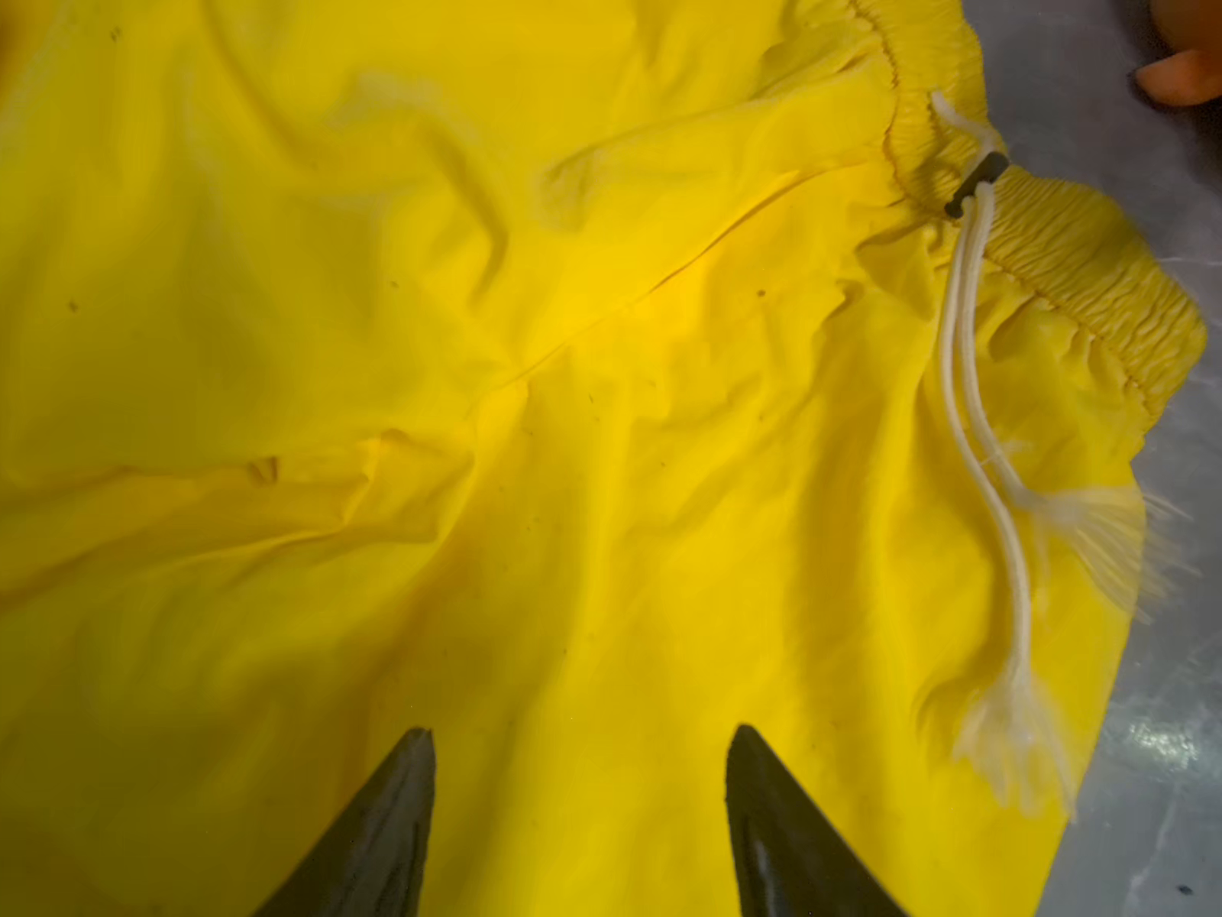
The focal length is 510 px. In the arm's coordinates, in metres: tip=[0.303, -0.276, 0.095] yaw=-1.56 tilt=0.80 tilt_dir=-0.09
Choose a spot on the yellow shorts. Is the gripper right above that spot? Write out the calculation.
Yellow shorts: at (411, 393)
Going straight down, the gripper lands at: (555, 721)
Error right in the picture ≈ -0.047 m
Error up in the picture ≈ 0.090 m
Picture right, in the arm's axes = (cos(yaw), sin(yaw)) = (cos(-1.56), sin(-1.56)) = (0.011, -1.000)
Picture up, in the arm's axes = (-sin(yaw), cos(yaw)) = (1.000, 0.011)
Move = error right × picture right + error up × picture up = -0.047 × (0.011, -1.000) + 0.090 × (1.000, 0.011) = (0.089, 0.048) m
New position = tip + move = (0.303, -0.276) + (0.089, 0.048) = (0.392, -0.228) m
Distance to move = √(0.089² + 0.048²) = 0.101 m
Lined up (within 0.02 m)? 0.101 ≥ 0.02, so no
